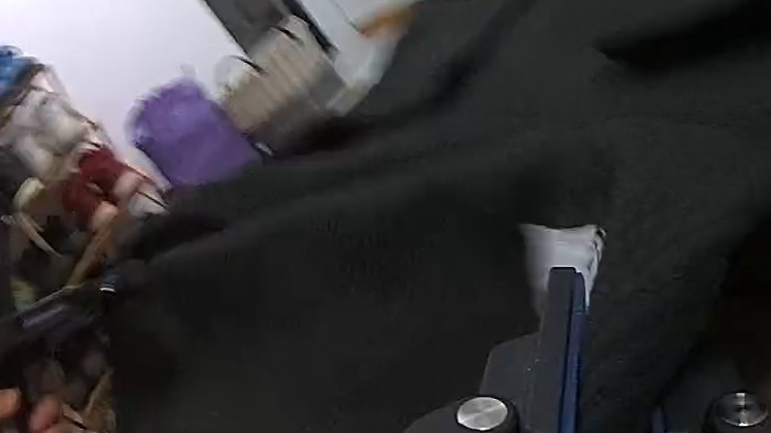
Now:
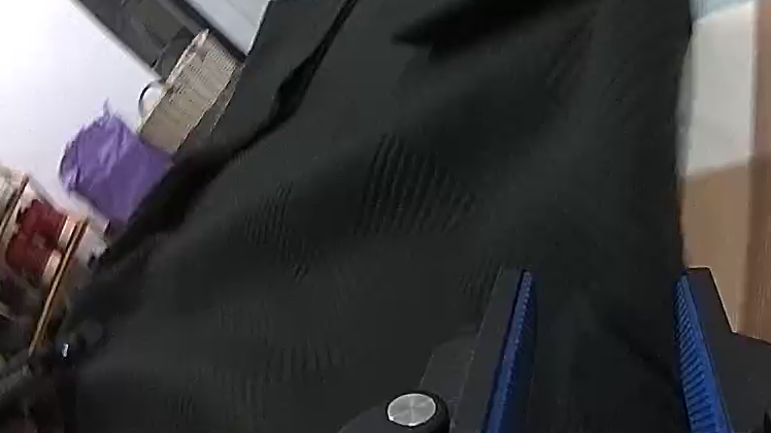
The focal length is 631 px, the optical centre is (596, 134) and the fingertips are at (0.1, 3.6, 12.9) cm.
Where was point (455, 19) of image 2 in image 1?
[658, 39]
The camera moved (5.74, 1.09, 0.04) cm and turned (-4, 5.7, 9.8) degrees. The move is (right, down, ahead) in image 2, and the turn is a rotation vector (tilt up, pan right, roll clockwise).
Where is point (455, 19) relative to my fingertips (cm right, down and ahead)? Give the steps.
Same point in image 1: (658, 39)
Lens distortion: small
Without the rotation = (658, 39) rotated by (4, -5.7, -9.8) degrees = (575, -10)
Shift in x = 575 - 455 = 120 px
Pixels from centre = 575 - 596 = -21 px
Depth = (focal length · move right - pixels from centre · move ahead) / shift = (631 · 5.74 - (-21) · 0.04) / 120 = (3621.94 - (-0.84)) / 120 = 3622.78 / 120 = 30.2 cm
Right of the camera ≈ -6.9 cm
Down from the camera ≈ -5.7 cm
From the fingertips = (right, down, depth) - fingertips = (-6.9, -5.7, 30.2) - (0.1, 3.6, 12.9) = (-7.0, -9.3, 17.3) cm
Would closing now pinch that exact spot? no
